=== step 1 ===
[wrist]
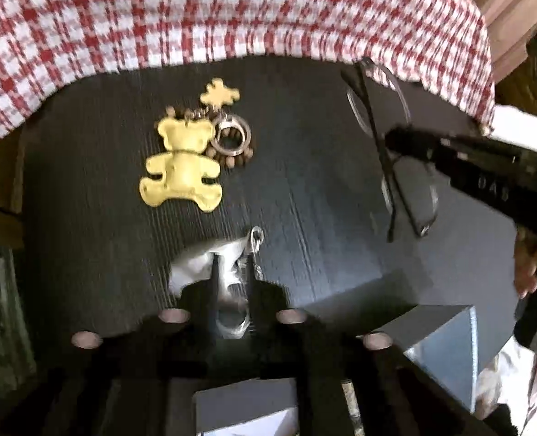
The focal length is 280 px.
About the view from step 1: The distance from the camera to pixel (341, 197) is 238 mm.
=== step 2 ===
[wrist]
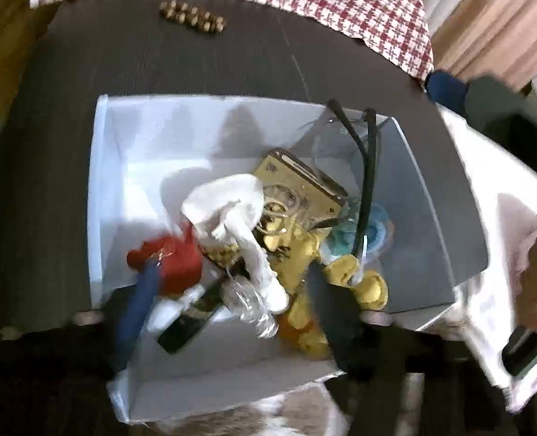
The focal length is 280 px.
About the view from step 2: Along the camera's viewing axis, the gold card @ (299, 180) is 208 mm out.
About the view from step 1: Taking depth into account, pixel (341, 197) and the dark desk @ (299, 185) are 39 mm apart.
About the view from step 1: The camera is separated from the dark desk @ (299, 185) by 230 mm.
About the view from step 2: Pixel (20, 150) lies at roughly 149 mm from the camera.
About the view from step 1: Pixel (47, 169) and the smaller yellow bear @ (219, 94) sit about 163 mm from each other.
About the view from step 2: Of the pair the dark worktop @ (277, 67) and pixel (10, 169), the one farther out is the dark worktop @ (277, 67).
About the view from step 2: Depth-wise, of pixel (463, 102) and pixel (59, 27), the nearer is pixel (463, 102).
